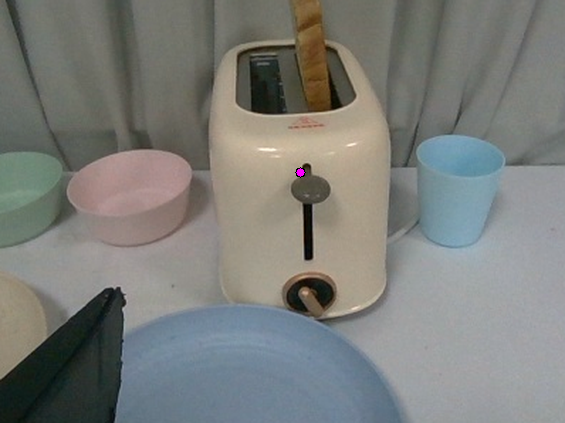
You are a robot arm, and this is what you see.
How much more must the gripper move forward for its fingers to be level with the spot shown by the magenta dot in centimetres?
~23.5 cm
